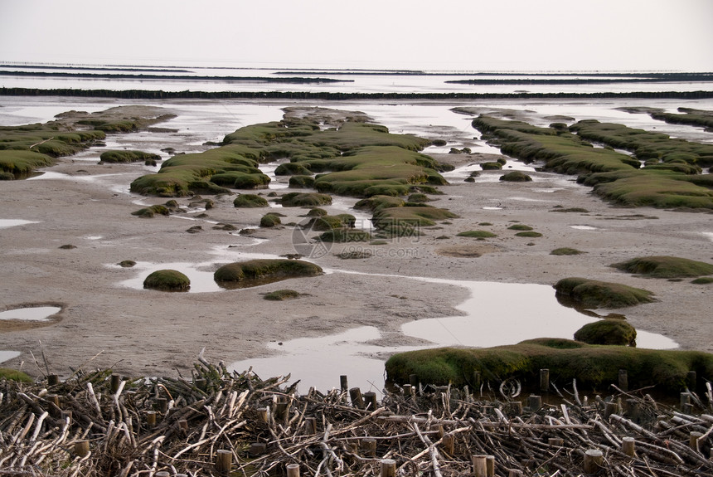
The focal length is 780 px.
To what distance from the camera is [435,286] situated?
92.3ft

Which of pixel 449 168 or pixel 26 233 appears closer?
pixel 26 233

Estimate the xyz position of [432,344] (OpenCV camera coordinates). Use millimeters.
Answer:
(2134, 2985, 22078)

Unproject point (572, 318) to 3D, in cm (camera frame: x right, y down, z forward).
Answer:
(688, 256, 2502)

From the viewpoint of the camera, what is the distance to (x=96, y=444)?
12336 mm

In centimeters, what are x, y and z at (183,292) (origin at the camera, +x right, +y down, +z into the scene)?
(-595, 185, 2702)

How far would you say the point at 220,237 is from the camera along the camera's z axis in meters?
36.2

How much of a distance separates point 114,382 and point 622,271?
2091 centimetres

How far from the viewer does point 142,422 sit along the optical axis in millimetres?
13172

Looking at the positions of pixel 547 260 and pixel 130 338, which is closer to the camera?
pixel 130 338

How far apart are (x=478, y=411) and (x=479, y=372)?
18.2 feet

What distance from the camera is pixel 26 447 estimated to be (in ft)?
37.2

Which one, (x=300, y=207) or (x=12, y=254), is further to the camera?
(x=300, y=207)

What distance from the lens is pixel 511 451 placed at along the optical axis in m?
12.4

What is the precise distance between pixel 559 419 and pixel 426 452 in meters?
2.73

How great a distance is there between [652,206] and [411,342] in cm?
2763

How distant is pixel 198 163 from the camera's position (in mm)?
57469

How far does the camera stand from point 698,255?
3244 cm

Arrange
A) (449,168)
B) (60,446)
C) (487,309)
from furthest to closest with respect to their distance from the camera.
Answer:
(449,168)
(487,309)
(60,446)

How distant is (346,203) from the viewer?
46.3 m

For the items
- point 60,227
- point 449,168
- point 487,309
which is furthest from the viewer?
point 449,168

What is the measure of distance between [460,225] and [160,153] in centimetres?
3964

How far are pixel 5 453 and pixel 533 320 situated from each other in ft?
57.2
